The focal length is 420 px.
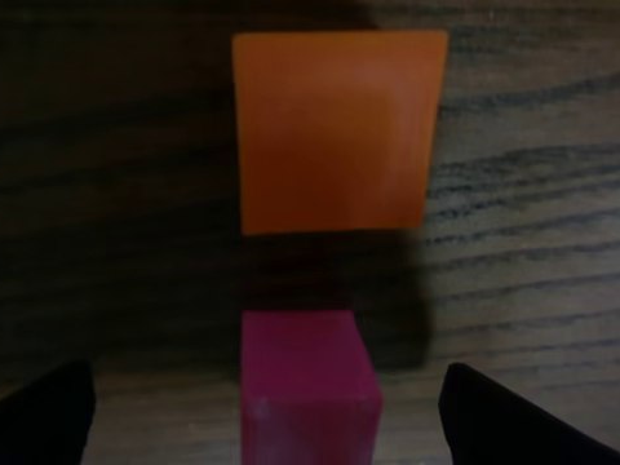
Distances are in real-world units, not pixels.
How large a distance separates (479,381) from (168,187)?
7.3 cm

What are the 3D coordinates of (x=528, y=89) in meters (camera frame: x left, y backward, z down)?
(-0.040, -0.082, -0.026)

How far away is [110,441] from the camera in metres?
0.106

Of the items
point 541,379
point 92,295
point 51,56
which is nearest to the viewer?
point 51,56

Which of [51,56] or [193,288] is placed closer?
[51,56]

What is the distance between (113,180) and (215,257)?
26 mm

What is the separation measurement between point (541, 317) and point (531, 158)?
4.1 cm

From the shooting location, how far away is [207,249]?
0.087 metres

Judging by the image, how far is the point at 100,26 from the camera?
0.066m

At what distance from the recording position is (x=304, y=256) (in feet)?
0.297

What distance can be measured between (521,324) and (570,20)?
66 mm

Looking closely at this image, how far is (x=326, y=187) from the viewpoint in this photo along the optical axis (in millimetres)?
56

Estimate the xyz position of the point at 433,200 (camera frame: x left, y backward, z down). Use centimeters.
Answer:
(-2.5, -8.9, -0.6)

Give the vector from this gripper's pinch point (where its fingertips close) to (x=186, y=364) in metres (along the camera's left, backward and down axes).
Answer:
(0.019, -0.003, -0.004)

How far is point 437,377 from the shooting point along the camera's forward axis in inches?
4.37

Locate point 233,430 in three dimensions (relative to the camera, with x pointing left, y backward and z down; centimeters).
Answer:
(2.1, -11.0, 5.3)

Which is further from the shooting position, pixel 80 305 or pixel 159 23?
pixel 80 305

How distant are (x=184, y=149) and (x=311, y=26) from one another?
31 millimetres

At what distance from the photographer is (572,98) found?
0.277 feet

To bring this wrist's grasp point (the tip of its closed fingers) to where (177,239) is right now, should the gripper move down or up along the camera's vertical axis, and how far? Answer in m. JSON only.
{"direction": "up", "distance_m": 0.035}

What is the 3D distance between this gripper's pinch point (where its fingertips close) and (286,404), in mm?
26

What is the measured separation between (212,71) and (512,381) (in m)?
0.106

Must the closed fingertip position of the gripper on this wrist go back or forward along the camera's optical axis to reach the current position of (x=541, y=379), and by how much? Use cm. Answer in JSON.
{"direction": "forward", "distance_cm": 2.0}

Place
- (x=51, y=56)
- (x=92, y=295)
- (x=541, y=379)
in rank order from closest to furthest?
1. (x=51, y=56)
2. (x=92, y=295)
3. (x=541, y=379)

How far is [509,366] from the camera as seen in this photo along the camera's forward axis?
0.369 feet

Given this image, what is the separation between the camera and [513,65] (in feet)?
0.263

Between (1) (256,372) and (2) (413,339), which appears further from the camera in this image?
(2) (413,339)
